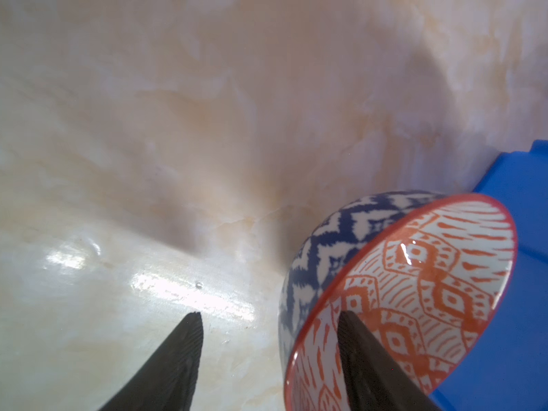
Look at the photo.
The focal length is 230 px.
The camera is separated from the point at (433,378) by 13.9 centimetres.
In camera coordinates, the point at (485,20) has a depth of 12.4 centimetres.
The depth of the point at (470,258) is 12.8 centimetres.
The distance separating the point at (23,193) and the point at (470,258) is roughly 20.4 centimetres.
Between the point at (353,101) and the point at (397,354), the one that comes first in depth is the point at (353,101).
